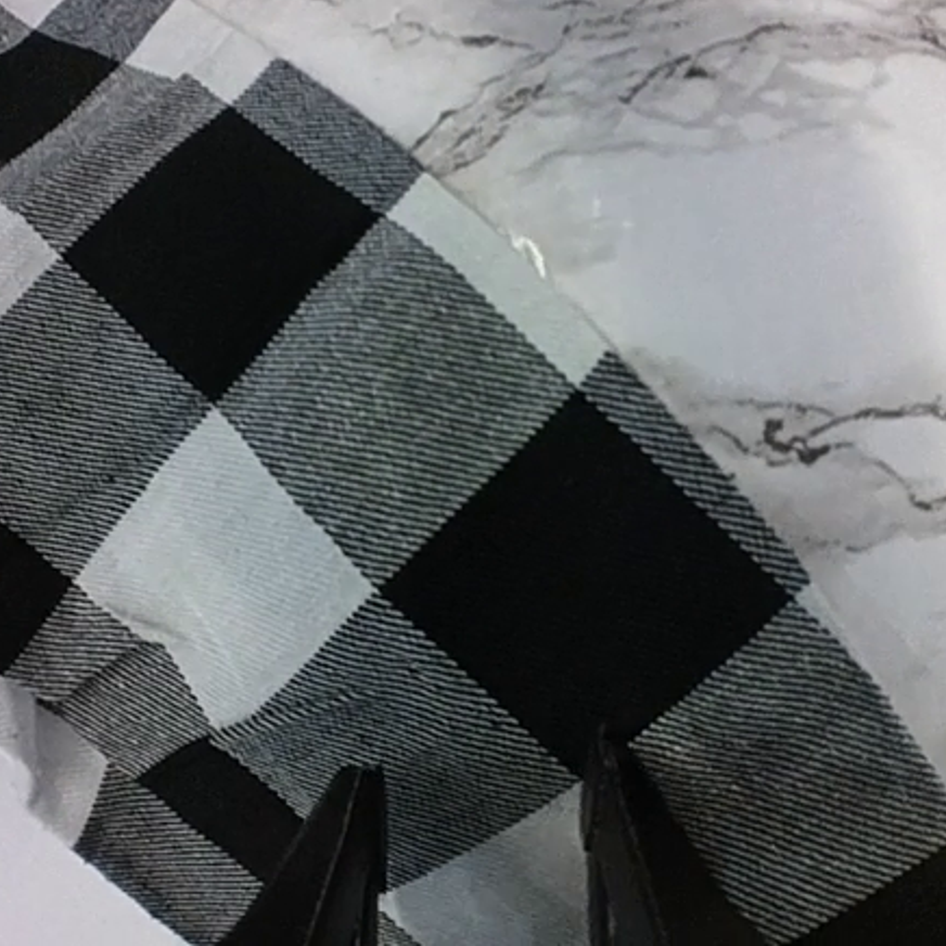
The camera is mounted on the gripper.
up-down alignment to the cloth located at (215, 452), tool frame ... 0.035 m up
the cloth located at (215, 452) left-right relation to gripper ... Left
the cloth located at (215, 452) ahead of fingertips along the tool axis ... 0.036 m
